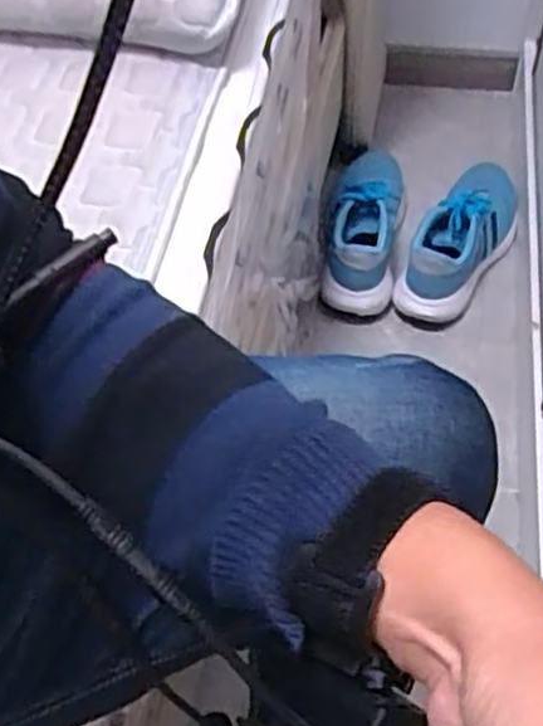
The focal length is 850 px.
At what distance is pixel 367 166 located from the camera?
1.291m

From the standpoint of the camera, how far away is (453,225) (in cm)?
124.0

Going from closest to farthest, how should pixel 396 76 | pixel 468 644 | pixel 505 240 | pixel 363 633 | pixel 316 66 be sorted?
pixel 468 644, pixel 363 633, pixel 316 66, pixel 505 240, pixel 396 76

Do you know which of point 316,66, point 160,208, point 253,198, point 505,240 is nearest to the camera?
point 160,208

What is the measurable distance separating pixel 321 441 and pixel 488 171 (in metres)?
1.071

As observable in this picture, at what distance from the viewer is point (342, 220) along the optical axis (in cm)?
123.6

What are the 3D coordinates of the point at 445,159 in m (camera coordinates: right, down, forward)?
(0.313, -0.363, 1.563)

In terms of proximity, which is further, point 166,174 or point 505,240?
point 505,240

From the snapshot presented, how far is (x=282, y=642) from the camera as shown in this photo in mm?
315

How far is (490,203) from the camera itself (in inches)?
49.90

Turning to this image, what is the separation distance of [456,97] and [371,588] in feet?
4.561

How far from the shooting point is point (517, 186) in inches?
52.78

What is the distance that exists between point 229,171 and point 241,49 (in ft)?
0.443

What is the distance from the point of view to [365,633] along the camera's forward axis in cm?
30.4

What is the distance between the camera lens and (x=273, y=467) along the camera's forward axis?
1.056 ft

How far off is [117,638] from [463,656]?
0.649 feet

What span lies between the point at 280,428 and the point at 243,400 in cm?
2.0

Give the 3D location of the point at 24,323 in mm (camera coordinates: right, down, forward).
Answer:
(-102, -15, 349)

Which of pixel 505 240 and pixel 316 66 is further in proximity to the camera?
pixel 505 240

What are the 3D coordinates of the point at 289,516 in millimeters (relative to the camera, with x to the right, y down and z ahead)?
(7, 58, 312)

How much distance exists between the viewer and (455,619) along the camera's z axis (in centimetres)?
27.4

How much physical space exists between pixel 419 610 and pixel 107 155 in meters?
0.549

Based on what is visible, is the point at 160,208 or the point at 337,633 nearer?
the point at 337,633
